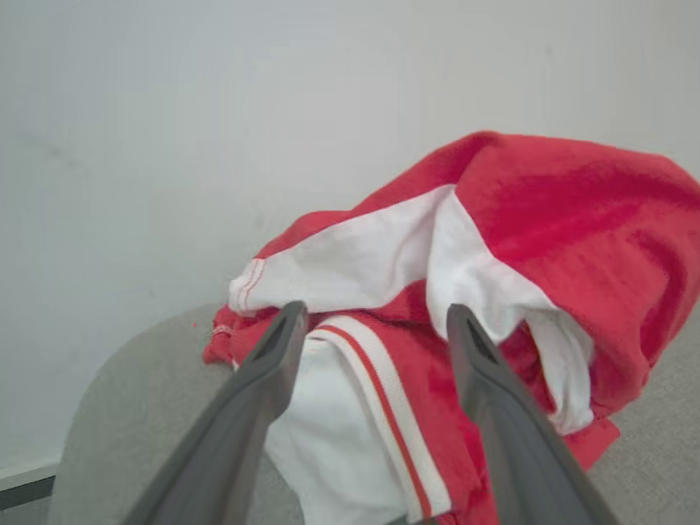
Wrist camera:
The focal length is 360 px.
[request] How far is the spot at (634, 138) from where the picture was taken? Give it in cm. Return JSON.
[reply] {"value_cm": 52}
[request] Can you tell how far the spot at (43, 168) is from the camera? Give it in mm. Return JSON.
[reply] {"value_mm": 310}
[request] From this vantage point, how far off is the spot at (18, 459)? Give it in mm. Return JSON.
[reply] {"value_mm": 429}
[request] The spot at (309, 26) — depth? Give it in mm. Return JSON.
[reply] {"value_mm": 324}
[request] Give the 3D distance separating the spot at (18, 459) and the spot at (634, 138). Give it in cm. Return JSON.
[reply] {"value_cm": 95}
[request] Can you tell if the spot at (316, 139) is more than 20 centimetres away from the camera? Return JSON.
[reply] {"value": true}
